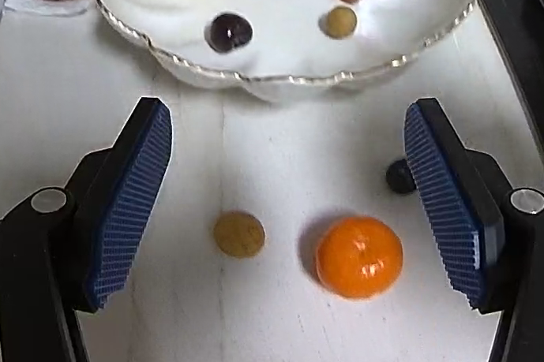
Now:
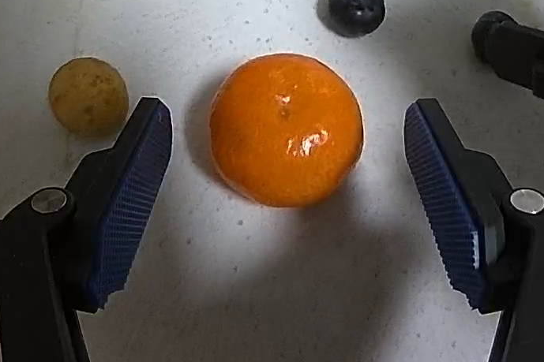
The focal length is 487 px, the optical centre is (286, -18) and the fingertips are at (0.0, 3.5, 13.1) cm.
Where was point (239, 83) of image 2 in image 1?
[336, 237]
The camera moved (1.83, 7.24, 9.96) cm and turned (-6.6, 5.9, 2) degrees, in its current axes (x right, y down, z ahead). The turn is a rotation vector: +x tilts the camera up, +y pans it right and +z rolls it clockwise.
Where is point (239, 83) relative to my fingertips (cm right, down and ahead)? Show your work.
In image 1: (336, 237)
Lens distortion: too large to triangulate
Estimated depth: about 13.2 cm
Right of the camera = (x - centre x) * depth / focal length = (239 - 286) * 13.2 / 487 = -1.3 cm
Down from the camera = (y - centre y) * depth / focal length = (83 - (-18)) * 13.2 / 487 = 2.7 cm
Offset = (right, down, depth) - fingertips = (-1.3, 2.7, 13.2) - (0.0, 3.5, 13.1) = (-1.3, -0.8, 0.1) cm
Between the fingers? yes
